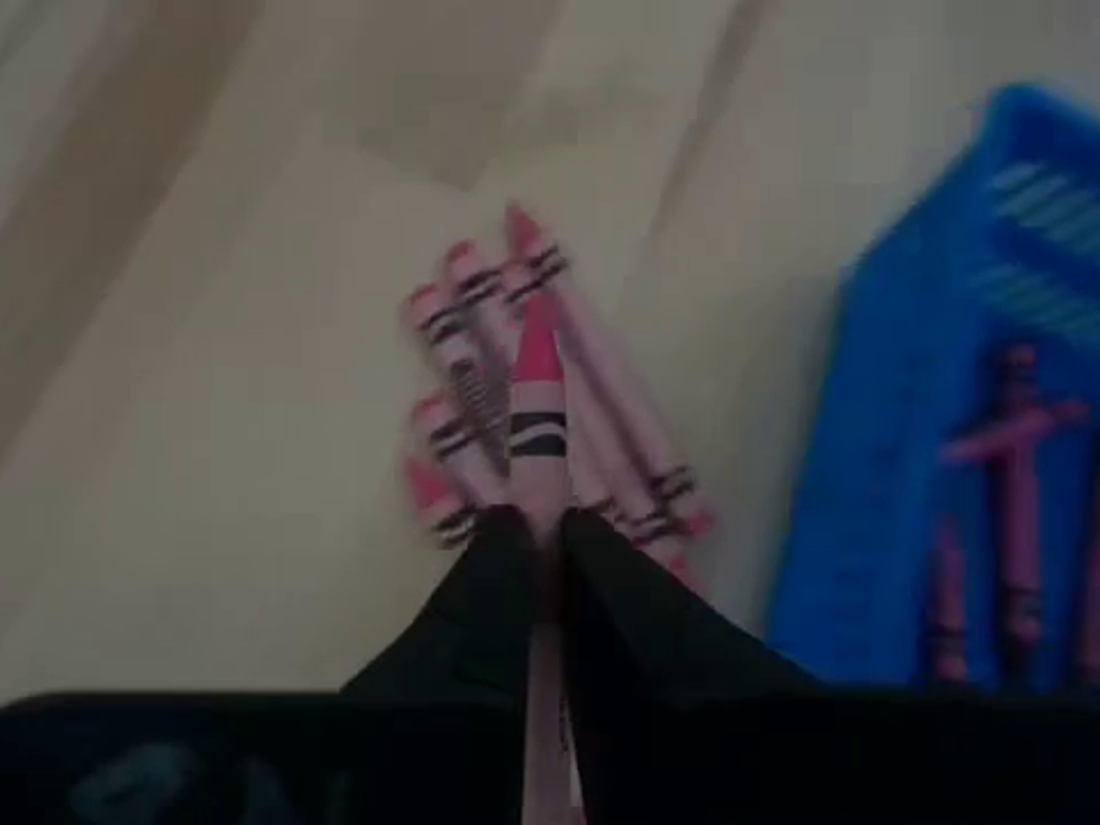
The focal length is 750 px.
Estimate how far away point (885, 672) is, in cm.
12.3
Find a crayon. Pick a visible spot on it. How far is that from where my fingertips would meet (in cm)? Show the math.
Where the fingertips would meet: at (541, 548), depth ≈ 11.0 cm
Crayon: at (537, 250), depth ≈ 18.6 cm
Forward = object depth − fingertip depth = 18.6 − 11.0 = 7.6 cm
Right of the fingertips ≈ 0.6 cm
Down from the fingertips ≈ -6.1 cm
Total distance = √(forward² + right² + down²) = √(7.6² + 0.6² + (-6.1)²) = 9.8 cm
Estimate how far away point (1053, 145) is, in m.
0.16
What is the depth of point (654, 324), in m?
0.19
